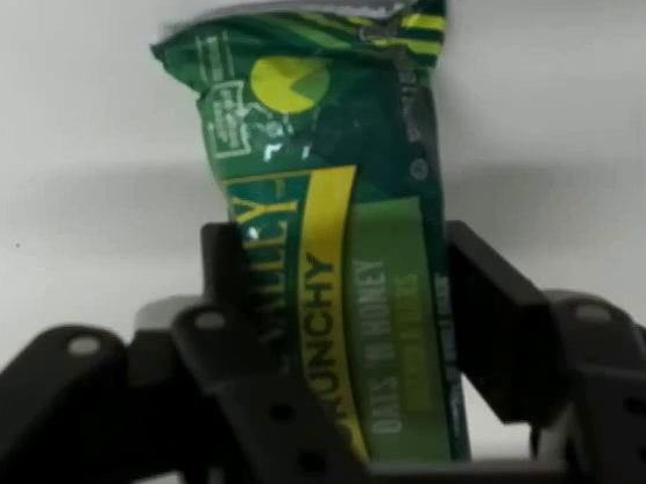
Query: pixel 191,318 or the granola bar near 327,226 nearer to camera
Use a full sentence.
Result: Of pixel 191,318 and the granola bar near 327,226, nearest the camera position is pixel 191,318.
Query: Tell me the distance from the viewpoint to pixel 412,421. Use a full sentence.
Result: Pixel 412,421 appears at a camera distance of 157 mm.
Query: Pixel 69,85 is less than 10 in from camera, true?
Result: Yep
